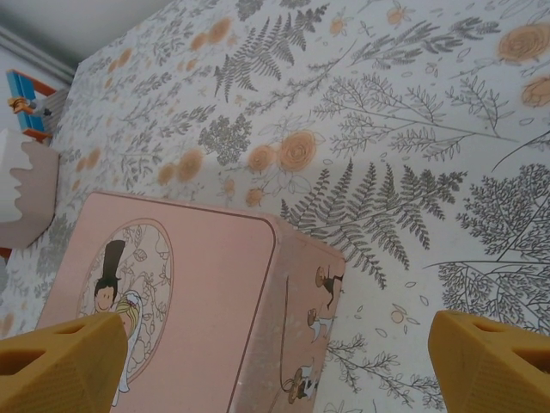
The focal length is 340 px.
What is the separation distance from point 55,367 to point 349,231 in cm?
20.8

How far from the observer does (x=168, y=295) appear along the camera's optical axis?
21.2 centimetres

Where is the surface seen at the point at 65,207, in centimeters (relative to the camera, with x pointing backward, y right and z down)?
(-56.2, -35.2, 0.3)

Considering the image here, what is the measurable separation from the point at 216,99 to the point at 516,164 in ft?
1.027

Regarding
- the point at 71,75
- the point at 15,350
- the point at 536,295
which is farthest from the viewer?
the point at 71,75

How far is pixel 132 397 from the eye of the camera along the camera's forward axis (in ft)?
0.666

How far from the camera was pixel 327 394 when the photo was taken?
0.221m

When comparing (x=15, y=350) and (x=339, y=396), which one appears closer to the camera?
(x=15, y=350)

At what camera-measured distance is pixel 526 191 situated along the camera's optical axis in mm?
192

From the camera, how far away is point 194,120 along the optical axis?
1.364 feet

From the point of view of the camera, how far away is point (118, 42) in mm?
664

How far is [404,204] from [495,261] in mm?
64

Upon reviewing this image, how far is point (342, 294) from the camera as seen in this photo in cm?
23.7

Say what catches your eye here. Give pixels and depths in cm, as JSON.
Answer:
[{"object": "box", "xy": [190, 301], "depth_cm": 20.0}, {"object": "white holder", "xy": [21, 184], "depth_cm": 55.4}]

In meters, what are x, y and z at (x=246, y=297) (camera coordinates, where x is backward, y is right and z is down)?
(-0.177, -0.016, 0.048)

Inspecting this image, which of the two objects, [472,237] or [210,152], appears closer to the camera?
[472,237]

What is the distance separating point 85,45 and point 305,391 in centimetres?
84.7

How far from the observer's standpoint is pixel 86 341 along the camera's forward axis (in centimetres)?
7.6
